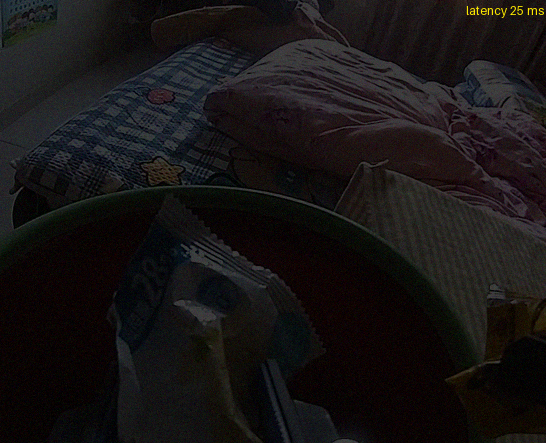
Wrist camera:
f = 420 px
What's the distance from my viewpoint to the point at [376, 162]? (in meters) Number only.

0.908

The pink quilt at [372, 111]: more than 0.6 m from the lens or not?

yep

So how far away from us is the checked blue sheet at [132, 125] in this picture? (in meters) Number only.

0.928

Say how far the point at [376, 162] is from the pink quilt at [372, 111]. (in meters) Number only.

0.162

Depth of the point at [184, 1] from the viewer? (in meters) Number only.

2.434

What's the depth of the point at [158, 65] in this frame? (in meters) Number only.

1.248

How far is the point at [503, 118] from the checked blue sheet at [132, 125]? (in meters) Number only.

1.283

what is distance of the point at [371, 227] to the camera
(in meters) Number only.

0.323

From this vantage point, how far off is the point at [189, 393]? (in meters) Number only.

0.090

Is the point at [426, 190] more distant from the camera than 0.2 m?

yep

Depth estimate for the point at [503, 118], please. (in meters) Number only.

1.382

